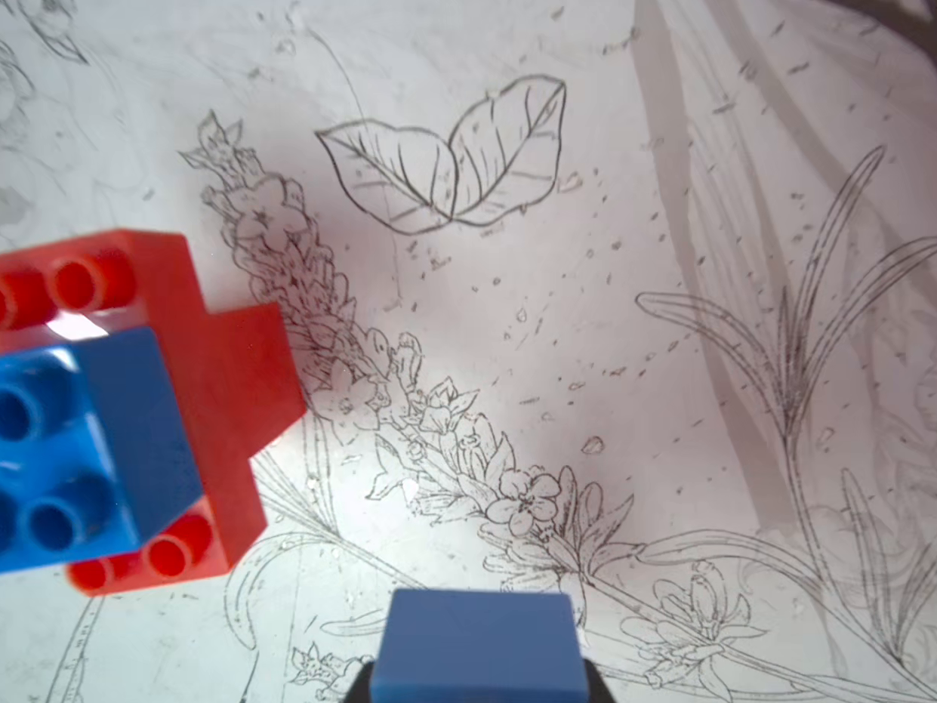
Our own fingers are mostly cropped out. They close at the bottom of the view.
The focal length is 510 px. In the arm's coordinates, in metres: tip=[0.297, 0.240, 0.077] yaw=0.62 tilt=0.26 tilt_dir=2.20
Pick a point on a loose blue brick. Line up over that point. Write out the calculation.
Loose blue brick: at (480, 702)
Spot straight below the gripper: (480, 693)
Offset right in the image ~ 0.000 m
Offset up in the image ~ 0.015 m
Image right, in the arm's axes = (cos(yaw), sin(yaw)) = (cos(0.62), sin(0.62)) = (0.814, 0.581)
Image up, in the arm's axes = (-sin(yaw), cos(yaw)) = (-0.581, 0.814)
Move = offset right * image right + offset up * image up = 0.000 * (0.814, 0.581) + 0.015 * (-0.581, 0.814) = (-0.009, 0.012) m
New position = tip + move = (0.297, 0.240) + (-0.009, 0.012) = (0.288, 0.252) m
Length of the move = sqrt((-0.009)**2 + 0.012**2) = 0.015 m
Lined up before the move (within 0.02 m)? 0.015 < 0.02, so yes
